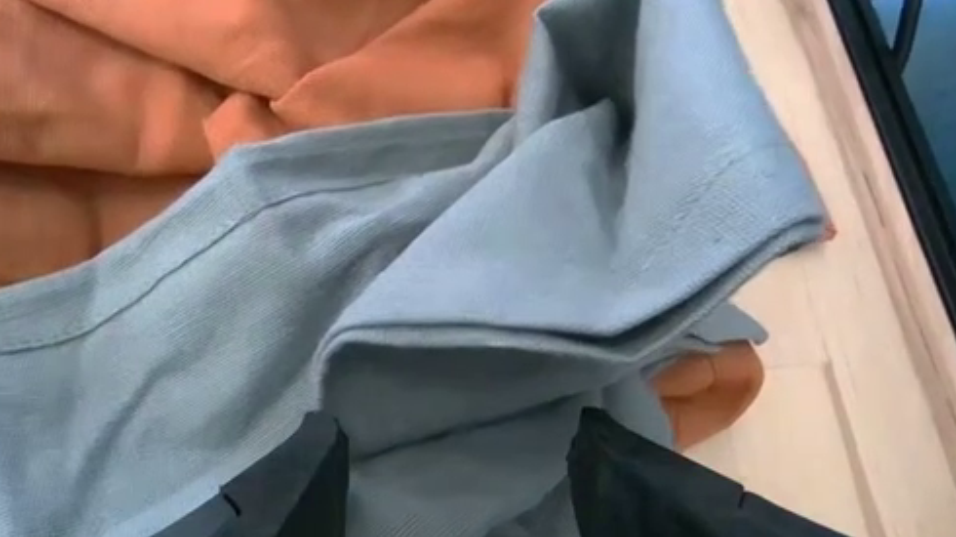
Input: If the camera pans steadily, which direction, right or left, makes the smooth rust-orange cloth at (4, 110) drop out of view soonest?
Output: right
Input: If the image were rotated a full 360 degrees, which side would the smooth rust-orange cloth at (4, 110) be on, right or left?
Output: left
